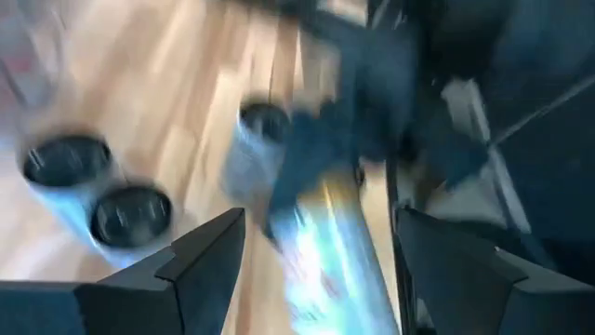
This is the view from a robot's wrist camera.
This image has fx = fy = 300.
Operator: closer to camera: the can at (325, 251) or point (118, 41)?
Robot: Should be the can at (325, 251).
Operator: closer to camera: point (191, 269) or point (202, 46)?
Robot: Should be point (191, 269).
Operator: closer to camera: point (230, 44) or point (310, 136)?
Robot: Should be point (310, 136).
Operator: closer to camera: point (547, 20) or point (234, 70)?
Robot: Should be point (547, 20).
